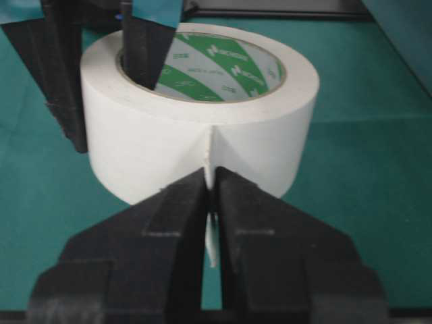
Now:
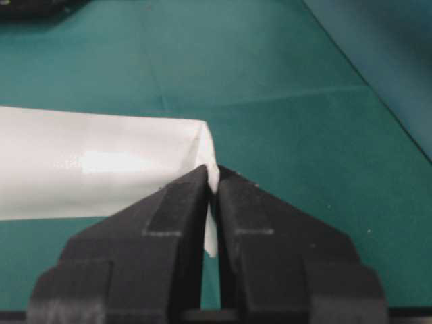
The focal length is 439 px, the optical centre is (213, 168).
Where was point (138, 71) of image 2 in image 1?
hidden
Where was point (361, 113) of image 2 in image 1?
out of view
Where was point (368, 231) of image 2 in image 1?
out of view
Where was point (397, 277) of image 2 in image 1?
out of view
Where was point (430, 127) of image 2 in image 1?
out of view
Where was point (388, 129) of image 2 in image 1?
out of view
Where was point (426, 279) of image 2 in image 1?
out of view
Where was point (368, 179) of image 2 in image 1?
out of view
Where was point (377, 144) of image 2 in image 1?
out of view
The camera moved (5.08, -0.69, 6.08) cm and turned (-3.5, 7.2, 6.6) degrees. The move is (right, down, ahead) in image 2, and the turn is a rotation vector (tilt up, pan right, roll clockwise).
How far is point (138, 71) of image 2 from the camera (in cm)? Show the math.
Same point in image 1: hidden, so can't triangulate
Depth: about 40.7 cm
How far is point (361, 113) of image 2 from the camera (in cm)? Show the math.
Same point in image 1: out of view, so can't triangulate
Depth: about 39.6 cm
